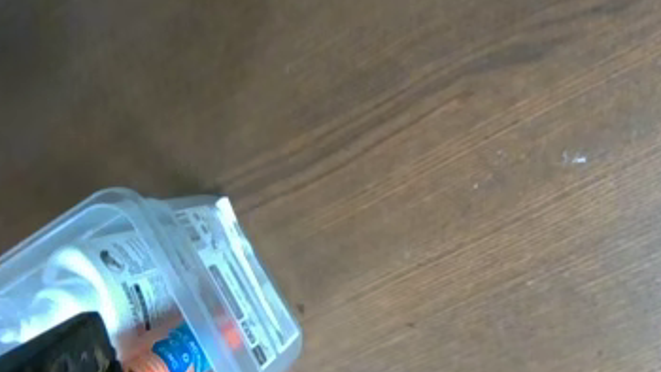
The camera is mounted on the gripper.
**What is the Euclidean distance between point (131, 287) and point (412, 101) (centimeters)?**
About 17.5 centimeters apart.

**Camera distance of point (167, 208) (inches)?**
12.5 inches or so.

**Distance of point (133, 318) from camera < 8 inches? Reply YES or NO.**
NO

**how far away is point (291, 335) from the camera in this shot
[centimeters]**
Around 37.8 centimeters.

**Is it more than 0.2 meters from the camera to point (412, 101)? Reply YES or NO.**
YES

